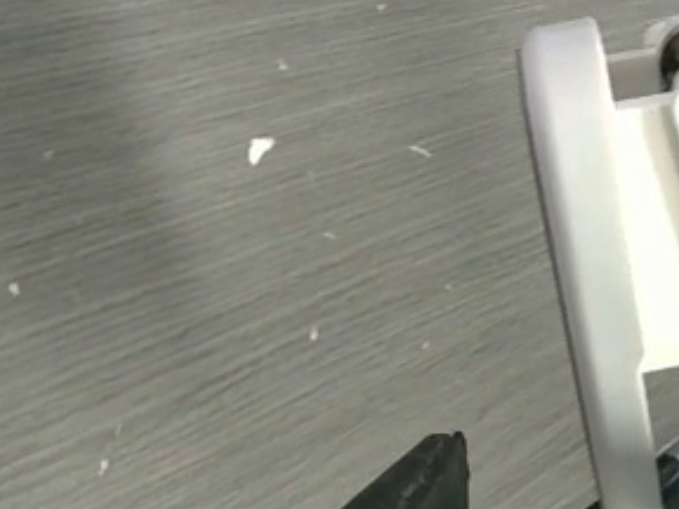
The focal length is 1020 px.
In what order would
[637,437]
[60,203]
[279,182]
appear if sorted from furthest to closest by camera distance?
1. [279,182]
2. [60,203]
3. [637,437]

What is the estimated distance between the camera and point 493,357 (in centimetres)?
40.1

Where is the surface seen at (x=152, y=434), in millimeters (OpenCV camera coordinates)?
(-53, 54, 319)

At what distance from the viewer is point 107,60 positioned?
304 mm

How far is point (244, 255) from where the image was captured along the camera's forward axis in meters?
0.33

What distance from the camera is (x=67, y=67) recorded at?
0.30 meters

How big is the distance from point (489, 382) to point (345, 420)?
0.07 m

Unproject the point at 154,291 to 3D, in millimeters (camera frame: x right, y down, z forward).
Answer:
(-51, 11, 317)

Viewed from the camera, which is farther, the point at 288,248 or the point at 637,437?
the point at 288,248

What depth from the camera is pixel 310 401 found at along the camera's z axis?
1.151 ft

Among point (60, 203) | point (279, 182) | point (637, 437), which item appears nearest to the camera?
point (637, 437)

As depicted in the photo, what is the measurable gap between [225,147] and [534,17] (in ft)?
0.47

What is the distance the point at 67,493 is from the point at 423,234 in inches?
5.76

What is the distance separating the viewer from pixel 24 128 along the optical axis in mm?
293

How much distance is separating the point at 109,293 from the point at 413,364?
116 millimetres

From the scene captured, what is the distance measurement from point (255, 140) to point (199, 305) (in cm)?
5.4

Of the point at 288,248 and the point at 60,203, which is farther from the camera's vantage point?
the point at 288,248

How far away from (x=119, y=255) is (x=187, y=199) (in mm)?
26

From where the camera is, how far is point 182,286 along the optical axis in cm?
32.2

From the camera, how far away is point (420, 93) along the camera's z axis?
370 mm

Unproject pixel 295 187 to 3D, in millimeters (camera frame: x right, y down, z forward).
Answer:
(-12, -21, 342)

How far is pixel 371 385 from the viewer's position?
366mm
